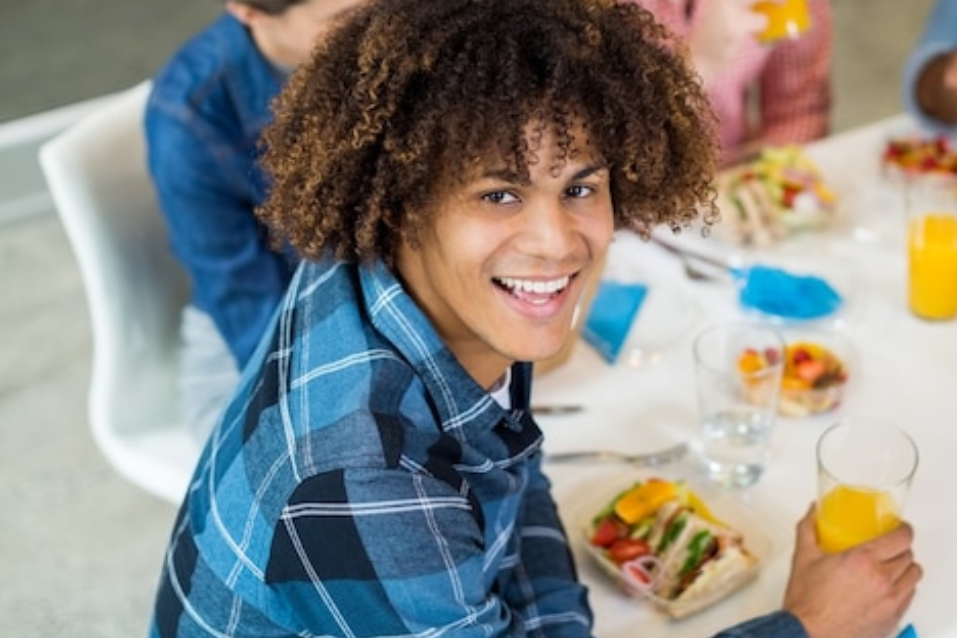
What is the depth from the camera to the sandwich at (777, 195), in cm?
196.3
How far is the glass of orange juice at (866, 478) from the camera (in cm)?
145.1
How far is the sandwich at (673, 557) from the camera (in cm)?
144.1
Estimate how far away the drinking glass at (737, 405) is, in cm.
159.6
